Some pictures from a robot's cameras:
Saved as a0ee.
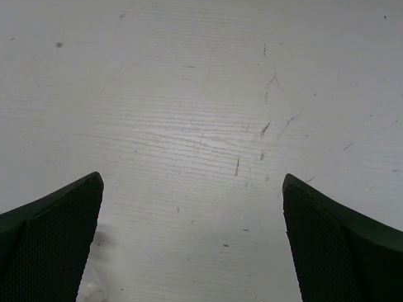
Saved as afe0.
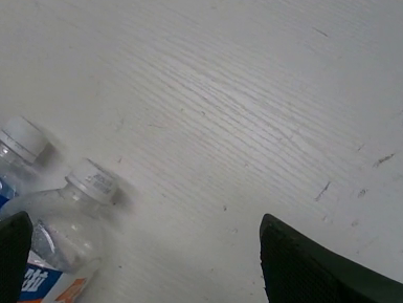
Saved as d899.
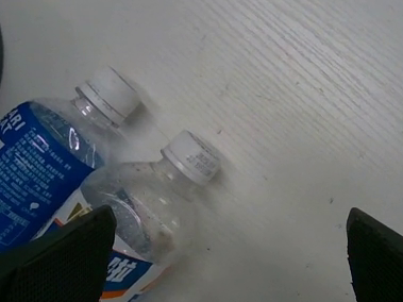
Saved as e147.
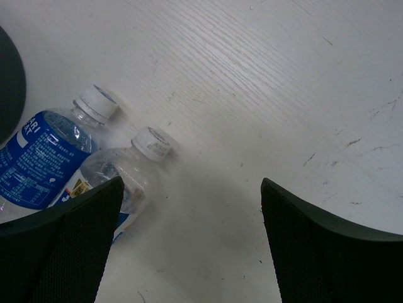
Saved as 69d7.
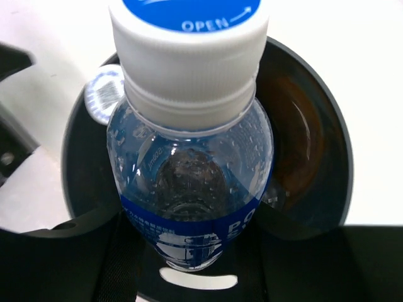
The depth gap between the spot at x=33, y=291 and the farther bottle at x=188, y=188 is 1 inch.
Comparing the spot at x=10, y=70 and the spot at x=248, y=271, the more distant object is the spot at x=10, y=70.
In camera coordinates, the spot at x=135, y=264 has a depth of 4 inches.
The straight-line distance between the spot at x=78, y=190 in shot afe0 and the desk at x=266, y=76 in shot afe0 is 6 inches.
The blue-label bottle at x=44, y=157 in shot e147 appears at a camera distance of 8 inches.
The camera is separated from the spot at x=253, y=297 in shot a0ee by 11 inches.
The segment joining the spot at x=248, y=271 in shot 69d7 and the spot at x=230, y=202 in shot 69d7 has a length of 1 inch.
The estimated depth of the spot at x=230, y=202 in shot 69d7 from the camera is 3 inches.
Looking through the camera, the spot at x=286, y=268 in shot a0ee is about 11 inches away.
